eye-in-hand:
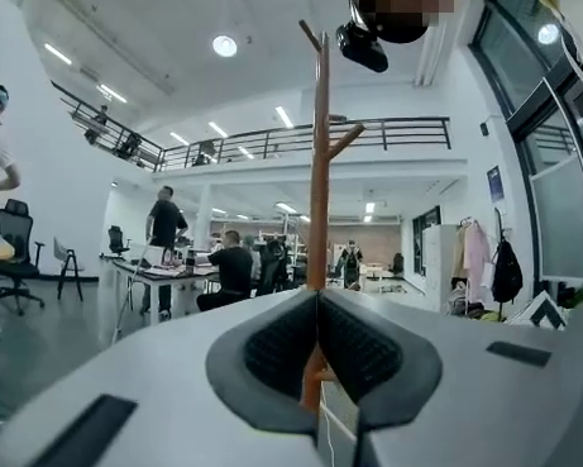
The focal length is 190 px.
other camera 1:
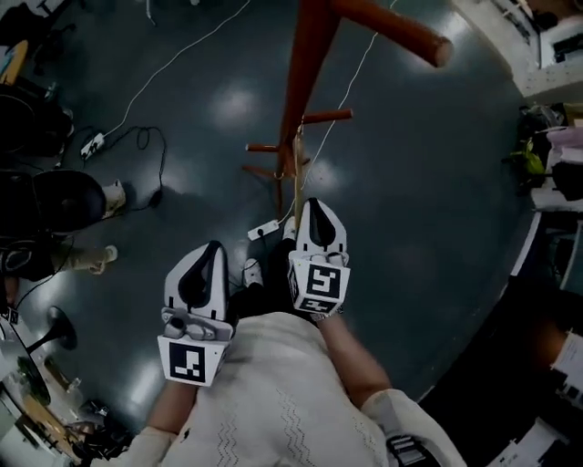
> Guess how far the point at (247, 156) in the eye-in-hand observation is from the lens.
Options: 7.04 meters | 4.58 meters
4.58 meters
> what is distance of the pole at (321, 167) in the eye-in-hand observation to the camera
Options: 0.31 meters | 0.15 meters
0.31 meters
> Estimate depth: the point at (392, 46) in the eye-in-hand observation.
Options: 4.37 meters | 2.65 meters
2.65 meters
